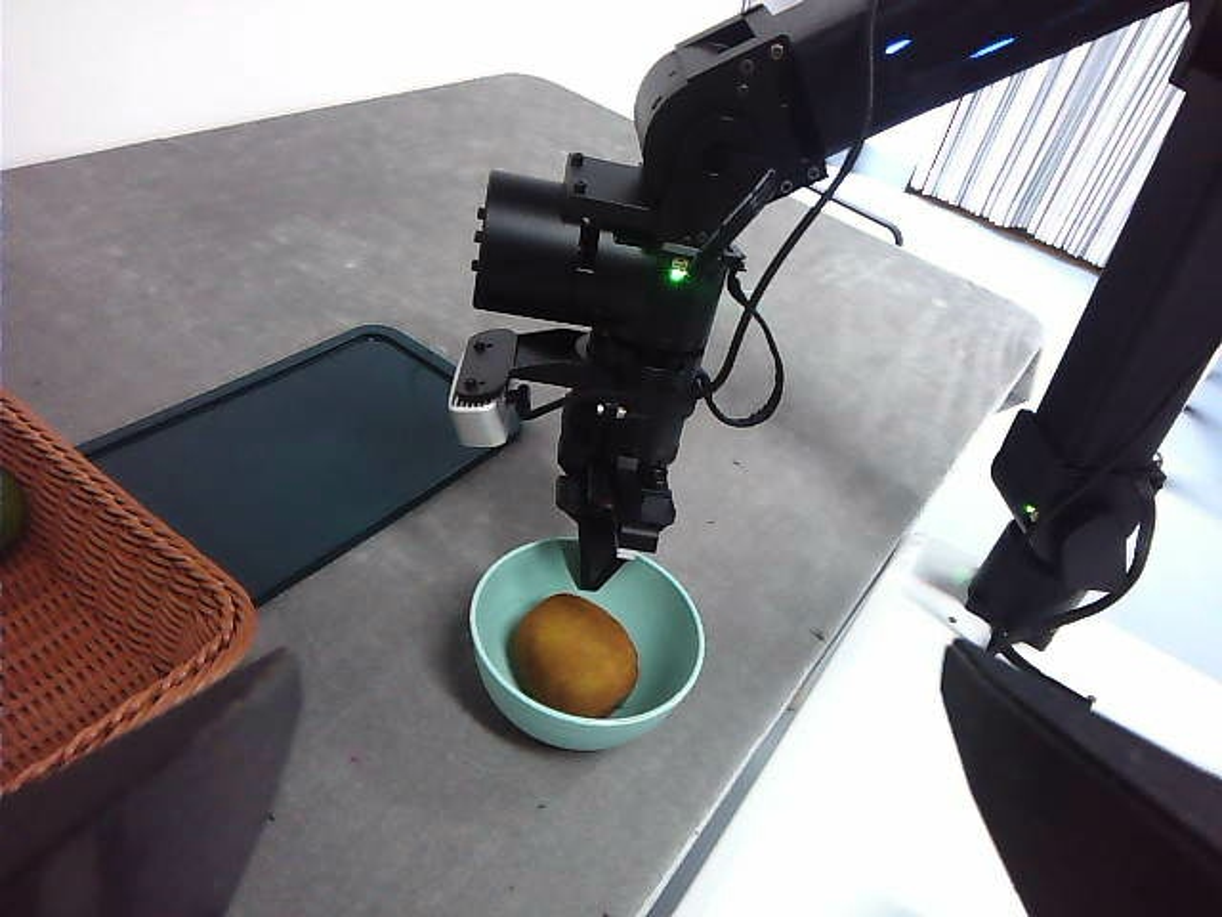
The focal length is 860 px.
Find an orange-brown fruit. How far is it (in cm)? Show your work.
Pixel: (571, 654)
Edges: (519, 621), (629, 694)
Size in the image = sqrt((629 - 519)^2 + (694 - 621)^2) = 132 px
Physical size ≈ 6.8 cm
Depth = focal length * physical size / size in the image = 860 * 6.8 / 132 = 44.3 cm
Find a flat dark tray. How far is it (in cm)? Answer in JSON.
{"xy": [289, 461], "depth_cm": 55.3}
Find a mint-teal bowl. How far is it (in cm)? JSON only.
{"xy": [485, 658], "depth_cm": 41.7}
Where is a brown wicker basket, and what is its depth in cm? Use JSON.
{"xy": [94, 612], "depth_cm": 42.9}
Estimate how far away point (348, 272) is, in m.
0.740
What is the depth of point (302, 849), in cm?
38.0
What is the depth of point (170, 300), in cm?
65.8
